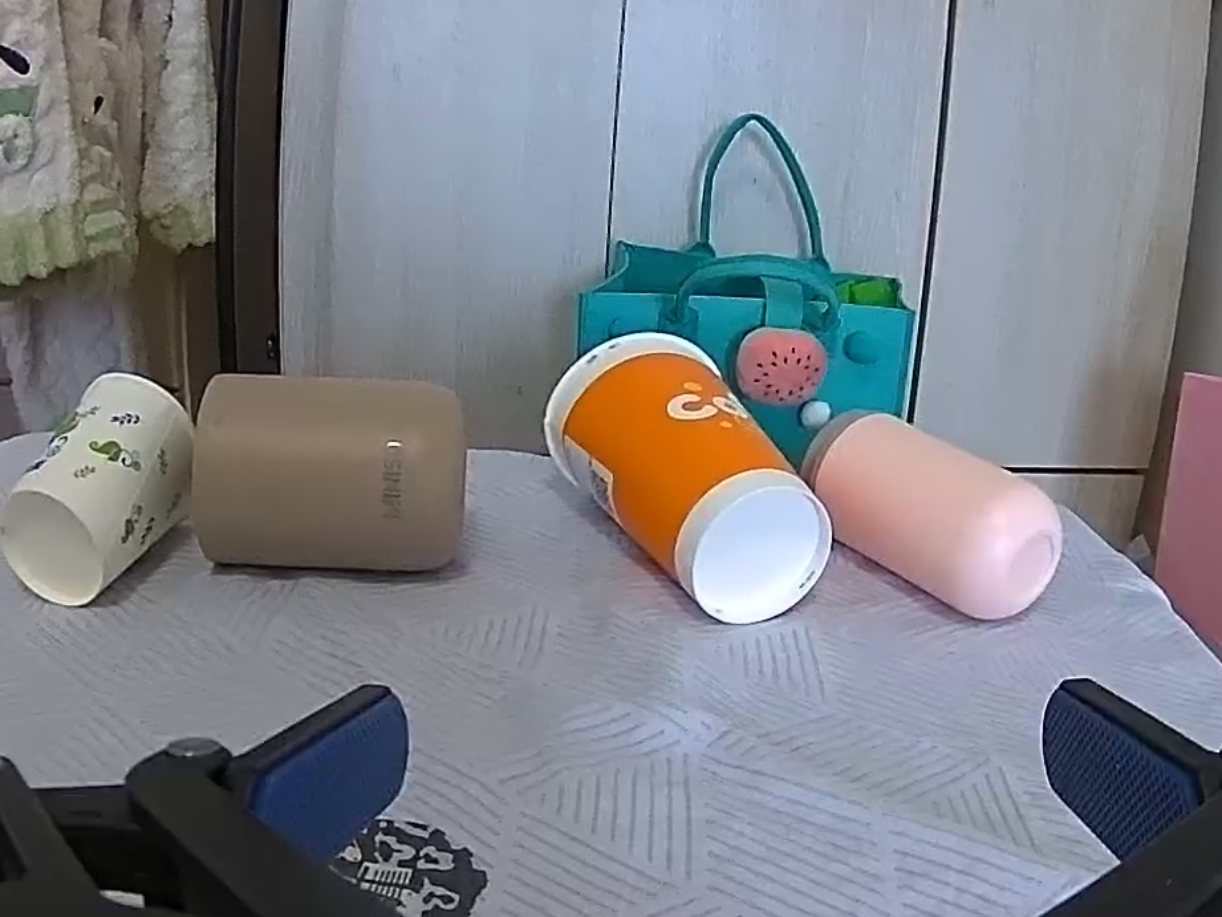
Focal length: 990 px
Prompt: Consider the pink tumbler. Is the orange cup to its right or its left in the image?
Response: left

Prompt: Is the orange cup too wide relative to a 12cm gripper opening?
Response: no

Prompt: width of the pink tumbler less than 10cm?
Response: yes

